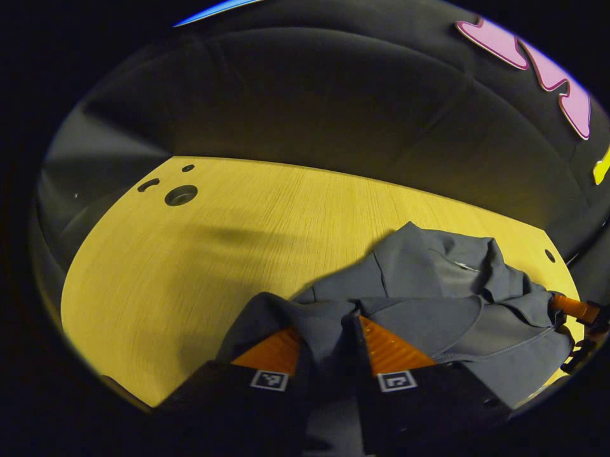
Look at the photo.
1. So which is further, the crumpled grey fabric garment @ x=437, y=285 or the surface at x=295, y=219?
The surface at x=295, y=219
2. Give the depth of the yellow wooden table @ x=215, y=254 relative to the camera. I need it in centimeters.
Approximately 18.9 centimeters
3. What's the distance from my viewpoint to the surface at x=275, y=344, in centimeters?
Approximately 9.3 centimeters
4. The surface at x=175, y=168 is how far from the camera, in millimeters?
Approximately 309 millimeters
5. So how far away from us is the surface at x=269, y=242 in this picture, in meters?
Approximately 0.211 meters
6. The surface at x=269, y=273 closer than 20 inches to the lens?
Yes
